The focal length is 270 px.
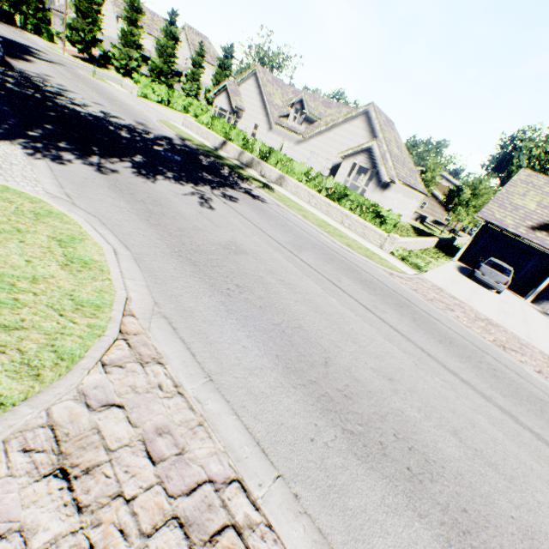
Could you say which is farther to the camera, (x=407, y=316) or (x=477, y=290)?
(x=477, y=290)

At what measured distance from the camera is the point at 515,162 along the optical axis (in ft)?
199

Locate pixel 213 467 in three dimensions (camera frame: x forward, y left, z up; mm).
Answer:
(2732, 611, -1917)

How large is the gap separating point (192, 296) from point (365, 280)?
6.26 metres

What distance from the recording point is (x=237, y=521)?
245 centimetres

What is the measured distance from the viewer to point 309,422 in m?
3.63

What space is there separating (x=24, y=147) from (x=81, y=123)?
215 inches

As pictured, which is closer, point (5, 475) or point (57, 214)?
point (5, 475)

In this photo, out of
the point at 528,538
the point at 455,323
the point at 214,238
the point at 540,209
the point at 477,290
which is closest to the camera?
the point at 528,538

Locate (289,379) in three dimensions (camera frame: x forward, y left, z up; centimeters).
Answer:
(414, -23, -159)

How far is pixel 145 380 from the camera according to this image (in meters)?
3.21

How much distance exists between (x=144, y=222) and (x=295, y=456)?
226 inches

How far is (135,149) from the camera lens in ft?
37.9

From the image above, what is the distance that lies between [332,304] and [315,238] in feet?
16.4

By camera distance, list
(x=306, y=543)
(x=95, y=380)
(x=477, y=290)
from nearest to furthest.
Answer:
1. (x=306, y=543)
2. (x=95, y=380)
3. (x=477, y=290)

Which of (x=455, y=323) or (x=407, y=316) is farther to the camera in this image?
(x=455, y=323)

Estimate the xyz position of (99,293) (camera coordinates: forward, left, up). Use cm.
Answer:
(396, 252, -28)

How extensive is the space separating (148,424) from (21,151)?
8142 mm

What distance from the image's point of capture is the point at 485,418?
17.5 feet

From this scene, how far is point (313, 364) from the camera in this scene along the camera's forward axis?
4.64 metres

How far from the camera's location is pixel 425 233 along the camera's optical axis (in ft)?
97.0

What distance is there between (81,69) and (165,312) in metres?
39.5

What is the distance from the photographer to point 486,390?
20.5 ft
